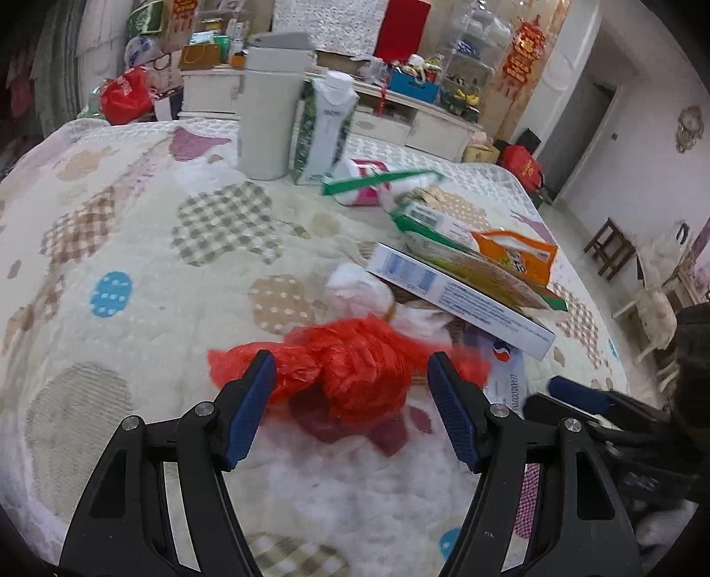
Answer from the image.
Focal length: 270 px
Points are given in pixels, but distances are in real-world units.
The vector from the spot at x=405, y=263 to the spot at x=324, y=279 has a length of 2.7 inches.
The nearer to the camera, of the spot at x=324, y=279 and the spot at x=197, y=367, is the spot at x=197, y=367.
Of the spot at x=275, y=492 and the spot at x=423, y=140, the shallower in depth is the spot at x=275, y=492.
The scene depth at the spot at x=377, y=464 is 5.2 inches.
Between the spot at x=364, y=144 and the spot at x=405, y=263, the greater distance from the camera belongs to the spot at x=364, y=144.
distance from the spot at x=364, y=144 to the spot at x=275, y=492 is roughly 19.0 inches
